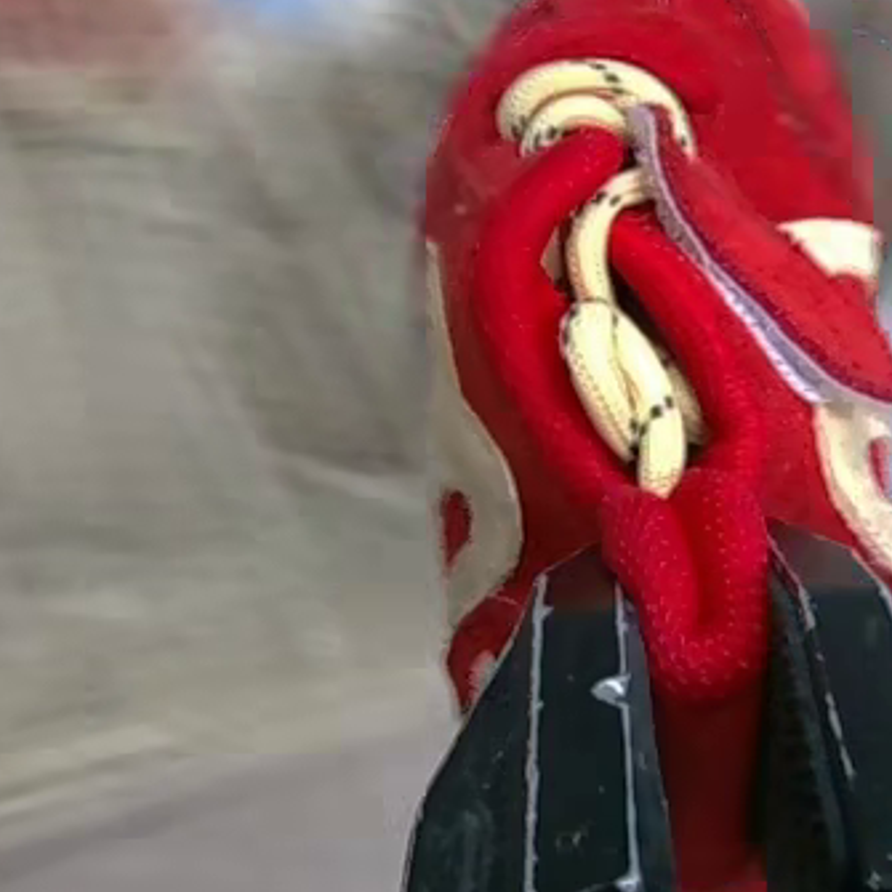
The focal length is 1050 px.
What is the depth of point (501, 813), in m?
0.063
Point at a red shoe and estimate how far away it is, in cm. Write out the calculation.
Location: (653, 240)
Edges: (439, 447), (885, 423)
Apparent span = √((885 - 439)² + (447 - 423)²) = 447 px
Actual span ≈ 4.7 cm
Depth = focal length × actual span / apparent span = 1050 × 4.7 / 447 = 11.0 cm
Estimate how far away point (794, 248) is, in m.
0.108
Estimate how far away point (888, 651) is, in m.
0.071
